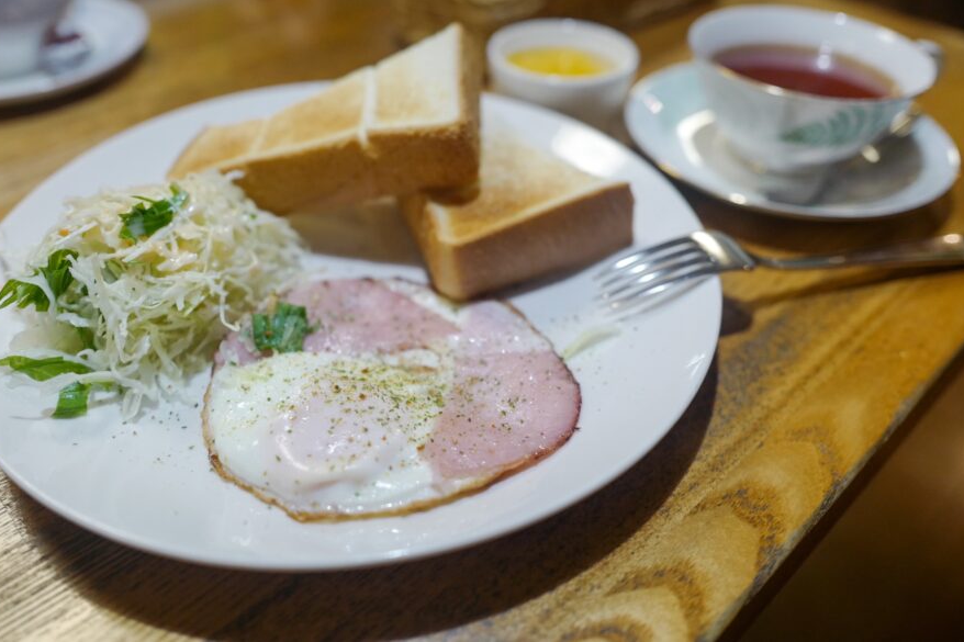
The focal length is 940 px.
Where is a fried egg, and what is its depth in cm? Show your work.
Pixel: (384, 404)
Endpoints: (203, 427), (573, 380)
Size in pixels = √((573 - 203)² + (427 - 380)²) = 373 px
Real size ≈ 12.2 cm
Depth = focal length × real size / size in pixels = 940 × 12.2 / 373 = 30.7 cm
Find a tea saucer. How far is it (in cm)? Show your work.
Pixel: (793, 194)
Endpoints: (625, 121), (943, 192)
Size in pixels = √((943 - 625)² + (192 - 121)²) = 326 px
Real size ≈ 15.3 cm
Depth = focal length × real size / size in pixels = 940 × 15.3 / 326 = 44.1 cm
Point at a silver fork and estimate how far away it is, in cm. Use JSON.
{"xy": [729, 258], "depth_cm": 35.4}
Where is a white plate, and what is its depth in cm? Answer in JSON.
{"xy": [168, 438], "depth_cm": 29.7}
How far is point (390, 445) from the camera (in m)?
0.288
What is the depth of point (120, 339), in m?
0.315
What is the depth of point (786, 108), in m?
0.395
